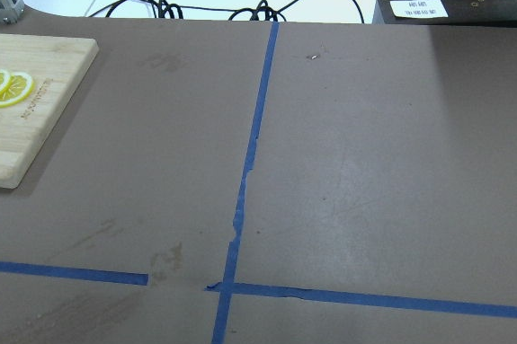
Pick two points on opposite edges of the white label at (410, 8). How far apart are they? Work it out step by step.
Physical size ≈ 8.0 cm
Opposite edges: (392, 8), (444, 8)
Apparent size = 444 - 392 = 52 px
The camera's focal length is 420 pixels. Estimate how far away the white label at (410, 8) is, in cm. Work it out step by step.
Depth = focal length · physical size / apparent size = 420 · 8.0 / 52 = 64.6 cm
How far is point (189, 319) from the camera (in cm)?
34.7
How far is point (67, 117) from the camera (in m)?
0.492
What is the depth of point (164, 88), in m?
0.515
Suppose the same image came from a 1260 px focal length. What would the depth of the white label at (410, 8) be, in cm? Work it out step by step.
Depth = focal length · physical size / apparent size = 1260 · 8.0 / 52 = 193.8 cm
